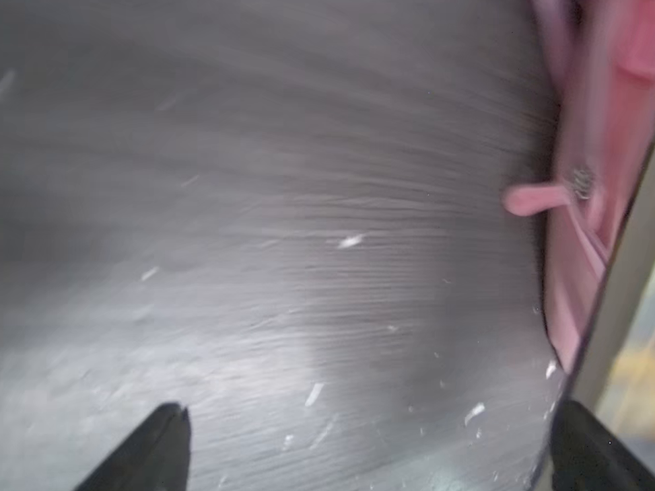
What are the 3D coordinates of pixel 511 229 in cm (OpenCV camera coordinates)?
(10.0, -0.9, 23.6)

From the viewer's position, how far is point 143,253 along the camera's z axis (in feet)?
0.44

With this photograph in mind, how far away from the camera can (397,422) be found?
0.706ft

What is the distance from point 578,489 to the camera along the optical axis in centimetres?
8.6

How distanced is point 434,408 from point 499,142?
0.414 ft

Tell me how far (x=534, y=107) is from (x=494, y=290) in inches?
3.67

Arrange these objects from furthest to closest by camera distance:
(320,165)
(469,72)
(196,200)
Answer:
(469,72), (320,165), (196,200)

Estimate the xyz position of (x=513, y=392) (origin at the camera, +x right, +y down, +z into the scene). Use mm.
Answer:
(110, 78, 270)

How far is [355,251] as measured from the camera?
7.05 inches

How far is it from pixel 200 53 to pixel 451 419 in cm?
20.0

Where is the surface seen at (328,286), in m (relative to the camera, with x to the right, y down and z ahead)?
(0.002, 0.013, 0.175)

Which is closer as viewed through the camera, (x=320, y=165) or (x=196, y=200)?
(x=196, y=200)

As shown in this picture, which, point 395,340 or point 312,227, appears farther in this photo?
point 395,340

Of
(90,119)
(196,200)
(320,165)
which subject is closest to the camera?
(90,119)

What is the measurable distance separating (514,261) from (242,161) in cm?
16.7

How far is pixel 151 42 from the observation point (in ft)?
0.40

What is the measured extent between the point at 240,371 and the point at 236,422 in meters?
0.02

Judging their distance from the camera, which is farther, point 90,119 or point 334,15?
point 334,15

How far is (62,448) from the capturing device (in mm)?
136

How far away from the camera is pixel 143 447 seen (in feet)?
0.29

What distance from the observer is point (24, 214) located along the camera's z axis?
4.63 inches

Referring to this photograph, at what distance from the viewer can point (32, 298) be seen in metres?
0.12

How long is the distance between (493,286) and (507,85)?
0.10 meters
